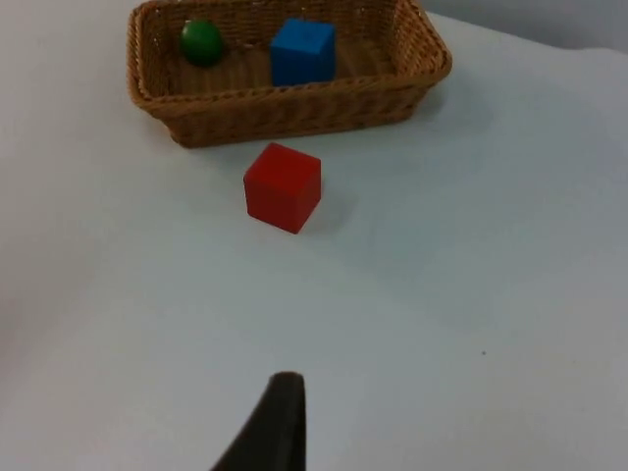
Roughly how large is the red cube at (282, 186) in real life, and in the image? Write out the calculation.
Actual size ≈ 6.6 cm
Opposite edges: (267, 223), (297, 151)
Size in pixels = √((297 - 267)² + (223 - 151)²) = 78 px
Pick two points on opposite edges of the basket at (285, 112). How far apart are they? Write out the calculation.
Actual size ≈ 29.0 cm
Opposite edges: (127, 74), (447, 74)
Size in pixels = 447 - 127 = 320 px
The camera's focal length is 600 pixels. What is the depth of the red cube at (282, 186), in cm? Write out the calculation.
Distance = focal length · actual size / size in pixels = 600 · 6.6 / 78 = 50.8 cm
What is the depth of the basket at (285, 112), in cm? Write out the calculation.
Distance = focal length · actual size / size in pixels = 600 · 29.0 / 320 = 54.4 cm
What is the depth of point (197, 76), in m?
0.629
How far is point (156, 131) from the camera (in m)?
0.596
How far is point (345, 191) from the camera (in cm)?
54.2
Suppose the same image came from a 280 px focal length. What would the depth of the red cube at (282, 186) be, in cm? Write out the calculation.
Distance = focal length · actual size / size in pixels = 280 · 6.6 / 78 = 23.7 cm
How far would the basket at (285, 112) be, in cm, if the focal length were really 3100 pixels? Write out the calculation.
Distance = focal length · actual size / size in pixels = 3100 · 29.0 / 320 = 280.9 cm
